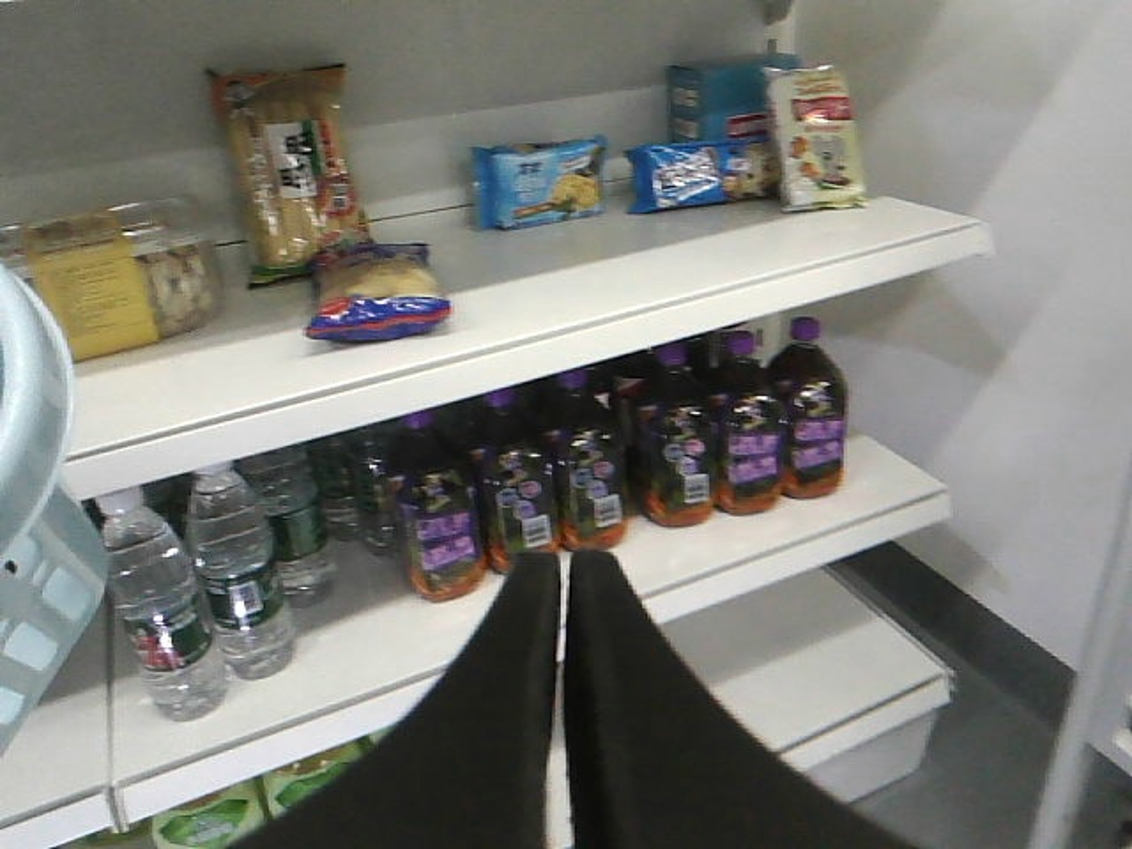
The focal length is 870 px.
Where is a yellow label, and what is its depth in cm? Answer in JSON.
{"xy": [92, 283], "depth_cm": 66.6}
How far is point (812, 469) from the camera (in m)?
0.932
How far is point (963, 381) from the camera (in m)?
1.127
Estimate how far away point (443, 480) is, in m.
0.810
